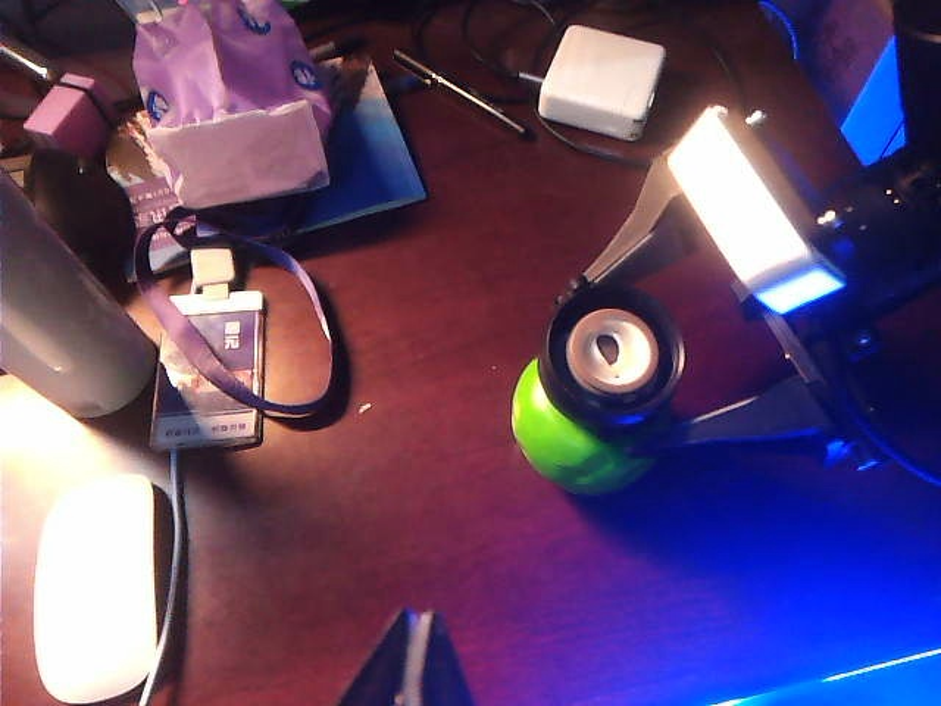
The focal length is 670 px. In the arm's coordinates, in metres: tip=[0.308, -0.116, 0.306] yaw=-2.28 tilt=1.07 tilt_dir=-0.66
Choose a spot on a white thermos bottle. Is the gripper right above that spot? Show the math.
White thermos bottle: at (52, 309)
Spot straight below the gripper: below the image
Offset right in the image: about -0.215 m
Offset up in the image: about 0.171 m
Image right, in the arm's axes = (cos(yaw), sin(yaw)) = (cos(-2.28), sin(-2.28)) = (-0.651, -0.759)
Image up, in the arm's axes = (-sin(yaw), cos(yaw)) = (0.759, -0.651)
Move = offset right * image right + offset up * image up = -0.215 * (-0.651, -0.759) + 0.171 * (0.759, -0.651) = (0.270, 0.052) m
Target = tip + move = (0.308, -0.116) + (0.270, 0.052) = (0.578, -0.064) m
Length of the move = sqrt(0.270^2 + 0.052^2) = 0.275 m
Lined up (within 0.02 m)? 0.275 >= 0.02, so no
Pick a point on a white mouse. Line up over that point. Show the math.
White mouse: at (90, 581)
Spot straight below the gripper: below the image
Offset right in the image: about -0.210 m
Offset up in the image: about 0.064 m
Image right, in the arm's axes = (cos(yaw), sin(yaw)) = (cos(-2.28), sin(-2.28)) = (-0.651, -0.759)
Image up, in the arm's axes = (-sin(yaw), cos(yaw)) = (0.759, -0.651)
Move = offset right * image right + offset up * image up = -0.210 * (-0.651, -0.759) + 0.064 * (0.759, -0.651) = (0.185, 0.118) m
Target = tip + move = (0.308, -0.116) + (0.185, 0.118) = (0.493, 0.002) m
Length of the move = sqrt(0.185^2 + 0.118^2) = 0.219 m
Lined up before moving (within 0.02 m)? 0.219 >= 0.02, so no
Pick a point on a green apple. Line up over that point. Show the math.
Green apple: at (566, 440)
Spot straight below the gripper: below the image
Offset right in the image: about 0.032 m
Offset up in the image: about 0.116 m
Image right, in the arm's axes = (cos(yaw), sin(yaw)) = (cos(-2.28), sin(-2.28)) = (-0.651, -0.759)
Image up, in the arm's axes = (-sin(yaw), cos(yaw)) = (0.759, -0.651)
Move = offset right * image right + offset up * image up = 0.032 * (-0.651, -0.759) + 0.116 * (0.759, -0.651) = (0.067, -0.100) m
Target = tip + move = (0.308, -0.116) + (0.067, -0.100) = (0.375, -0.216) m
Length of the move = sqrt(0.067^2 + (-0.100)^2) = 0.120 m
Lined up before moving (within 0.02 m)? 0.120 >= 0.02, so no
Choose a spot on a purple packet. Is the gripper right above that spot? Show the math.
Purple packet: at (228, 96)
Spot straight below the gripper: below the image
Offset right in the image: about -0.157 m
Offset up in the image: about 0.317 m
Image right, in the arm's axes = (cos(yaw), sin(yaw)) = (cos(-2.28), sin(-2.28)) = (-0.651, -0.759)
Image up, in the arm's axes = (-sin(yaw), cos(yaw)) = (0.759, -0.651)
Move = offset right * image right + offset up * image up = -0.157 * (-0.651, -0.759) + 0.317 * (0.759, -0.651) = (0.343, -0.087) m
Target = tip + move = (0.308, -0.116) + (0.343, -0.087) = (0.651, -0.203) m
Length of the move = sqrt(0.343^2 + (-0.087)^2) = 0.354 m
Lined up (within 0.02 m)? 0.354 >= 0.02, so no
